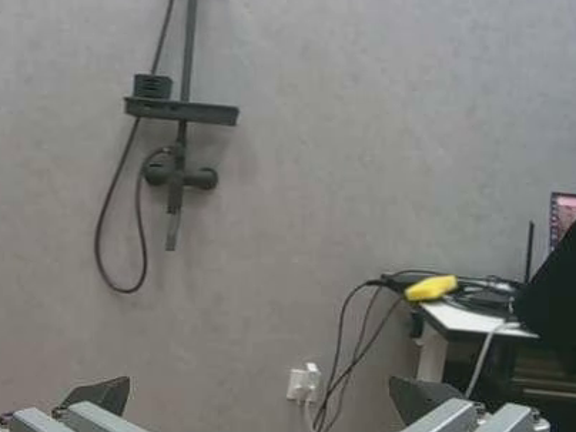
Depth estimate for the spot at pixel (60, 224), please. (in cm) 146.9 centimetres
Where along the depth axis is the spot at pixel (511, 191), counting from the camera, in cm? 154.7 centimetres
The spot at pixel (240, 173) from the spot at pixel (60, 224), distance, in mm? 506 millimetres
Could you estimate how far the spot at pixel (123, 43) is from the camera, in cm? 143.5 centimetres
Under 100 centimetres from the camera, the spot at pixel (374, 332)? No
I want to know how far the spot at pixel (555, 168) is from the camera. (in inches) 60.9 inches
